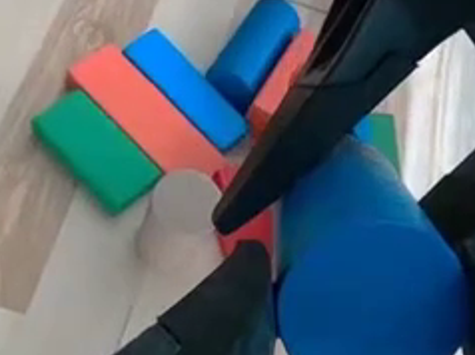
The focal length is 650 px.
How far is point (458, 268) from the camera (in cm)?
9.9
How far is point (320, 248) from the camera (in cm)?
9.5
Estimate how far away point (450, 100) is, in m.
0.422
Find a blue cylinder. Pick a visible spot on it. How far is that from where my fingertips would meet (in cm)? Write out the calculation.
Where the fingertips would meet: pixel (370, 269), depth ≈ 10.9 cm
Blue cylinder: pixel (374, 312), depth ≈ 9.8 cm
Ahead = object depth - fingertip depth = 9.8 - 10.9 = -1.1 cm
Right of the fingertips ≈ 0.0 cm
Down from the fingertips ≈ 0.5 cm
Distance = sqrt(ahead^2 + right^2 + down^2) = sqrt((-1.1)^2 + 0.0^2 + 0.5^2) = 1.2 cm
